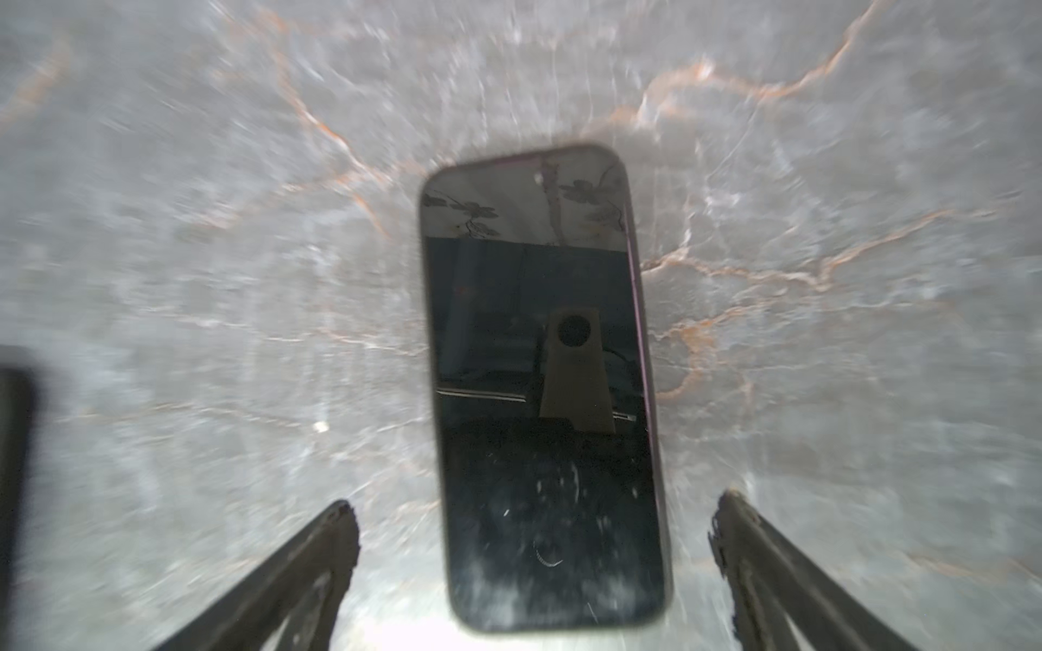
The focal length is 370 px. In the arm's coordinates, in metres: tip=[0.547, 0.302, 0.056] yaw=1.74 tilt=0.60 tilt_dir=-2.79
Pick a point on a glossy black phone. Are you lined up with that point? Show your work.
Glossy black phone: at (541, 367)
Going straight down, the gripper lands at: (541, 483)
Gap right in the image ~ 0.000 m
Gap up in the image ~ 0.036 m
Image right, in the arm's axes = (cos(yaw), sin(yaw)) = (cos(1.74), sin(1.74)) = (-0.168, 0.986)
Image up, in the arm's axes = (-sin(yaw), cos(yaw)) = (-0.986, -0.168)
Move = gap right * image right + gap up * image up = 0.000 * (-0.168, 0.986) + 0.036 * (-0.986, -0.168) = (-0.035, -0.006) m
New position = tip + move = (0.547, 0.302) + (-0.035, -0.006) = (0.512, 0.296) m
Length of the move = sqrt((-0.035)**2 + (-0.006)**2) = 0.036 m
Lined up (within 0.02 m)? 0.036 >= 0.02, so no
